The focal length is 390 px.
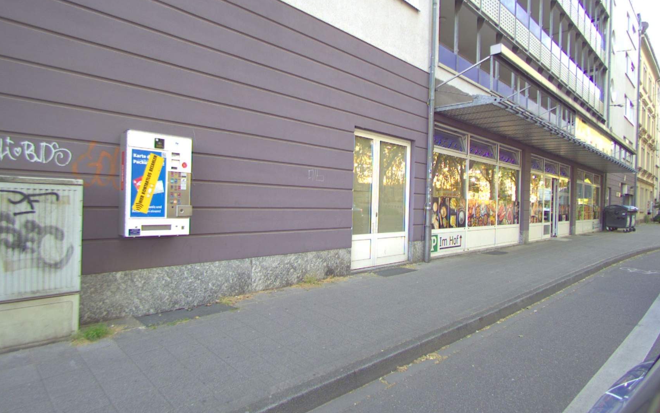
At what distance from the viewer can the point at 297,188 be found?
568cm

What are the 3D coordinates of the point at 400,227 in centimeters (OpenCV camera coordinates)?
(142, 40, 792)

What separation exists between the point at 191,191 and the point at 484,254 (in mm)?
7696

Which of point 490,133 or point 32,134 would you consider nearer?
point 32,134

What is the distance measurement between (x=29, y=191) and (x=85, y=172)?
0.64m

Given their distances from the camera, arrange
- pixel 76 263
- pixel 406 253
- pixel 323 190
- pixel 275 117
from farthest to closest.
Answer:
pixel 406 253, pixel 323 190, pixel 275 117, pixel 76 263

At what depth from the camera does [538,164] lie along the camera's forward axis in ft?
53.3

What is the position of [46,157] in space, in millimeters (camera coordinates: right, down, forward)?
(-2620, -433, 3405)

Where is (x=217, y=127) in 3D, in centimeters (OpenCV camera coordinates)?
(-139, -94, 466)

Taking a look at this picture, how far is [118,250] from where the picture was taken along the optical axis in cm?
387

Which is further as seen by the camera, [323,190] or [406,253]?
[406,253]

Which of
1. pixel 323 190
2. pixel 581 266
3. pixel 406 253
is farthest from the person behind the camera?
pixel 581 266

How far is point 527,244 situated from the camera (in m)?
12.3

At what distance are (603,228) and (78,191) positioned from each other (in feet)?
83.1

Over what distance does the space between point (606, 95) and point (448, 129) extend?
17813 millimetres

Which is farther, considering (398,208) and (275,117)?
(398,208)

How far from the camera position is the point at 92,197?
12.1ft

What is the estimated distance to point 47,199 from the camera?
3.15 m

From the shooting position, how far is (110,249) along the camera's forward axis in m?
3.81

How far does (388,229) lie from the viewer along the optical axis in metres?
7.60

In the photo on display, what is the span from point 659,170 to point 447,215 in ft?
144

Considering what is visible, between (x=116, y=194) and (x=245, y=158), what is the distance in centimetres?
165

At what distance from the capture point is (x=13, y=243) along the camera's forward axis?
9.80 feet
